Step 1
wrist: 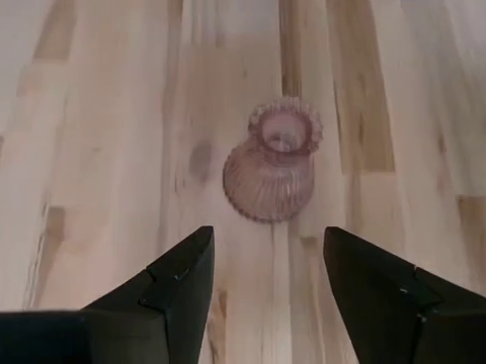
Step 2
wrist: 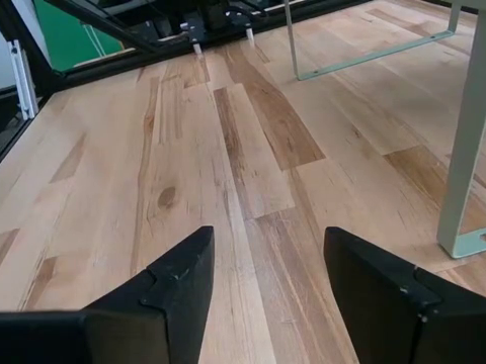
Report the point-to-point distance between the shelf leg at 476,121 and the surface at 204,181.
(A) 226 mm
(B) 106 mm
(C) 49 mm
A

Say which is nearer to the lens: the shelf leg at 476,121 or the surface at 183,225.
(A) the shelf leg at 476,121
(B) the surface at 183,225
A

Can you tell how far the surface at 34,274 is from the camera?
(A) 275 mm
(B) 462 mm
A

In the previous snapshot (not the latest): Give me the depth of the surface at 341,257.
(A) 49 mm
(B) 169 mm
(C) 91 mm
C

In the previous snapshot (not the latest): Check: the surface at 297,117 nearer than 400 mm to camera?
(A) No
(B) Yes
B

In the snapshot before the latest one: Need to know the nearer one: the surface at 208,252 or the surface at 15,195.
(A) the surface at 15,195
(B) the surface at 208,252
B

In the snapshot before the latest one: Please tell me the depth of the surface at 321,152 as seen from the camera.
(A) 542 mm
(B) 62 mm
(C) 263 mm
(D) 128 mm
C

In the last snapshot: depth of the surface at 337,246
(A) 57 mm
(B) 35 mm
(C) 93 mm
C

